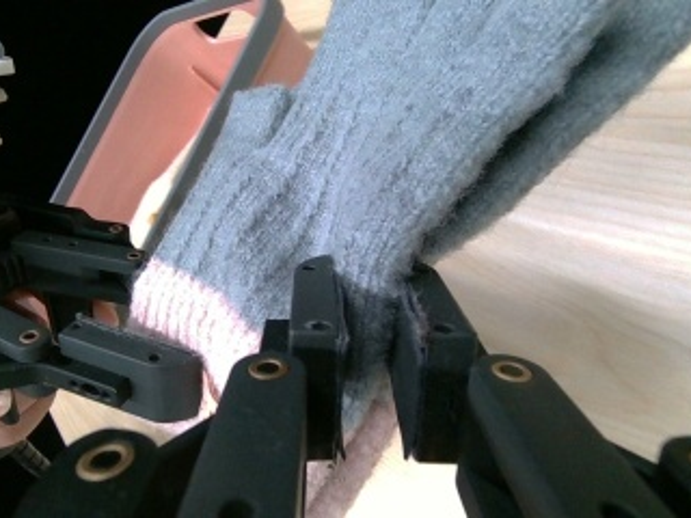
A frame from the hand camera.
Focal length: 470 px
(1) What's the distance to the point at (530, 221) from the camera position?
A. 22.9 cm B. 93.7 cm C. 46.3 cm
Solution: A.
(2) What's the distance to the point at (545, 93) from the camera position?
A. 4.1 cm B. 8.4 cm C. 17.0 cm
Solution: B.
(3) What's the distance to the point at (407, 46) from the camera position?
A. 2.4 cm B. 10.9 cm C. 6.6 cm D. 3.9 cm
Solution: B.
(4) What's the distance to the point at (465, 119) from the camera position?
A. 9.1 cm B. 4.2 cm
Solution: A.
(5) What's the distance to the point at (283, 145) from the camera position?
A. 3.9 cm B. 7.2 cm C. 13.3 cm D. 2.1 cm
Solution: C.
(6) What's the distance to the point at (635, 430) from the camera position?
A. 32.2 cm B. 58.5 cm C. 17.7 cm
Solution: C.
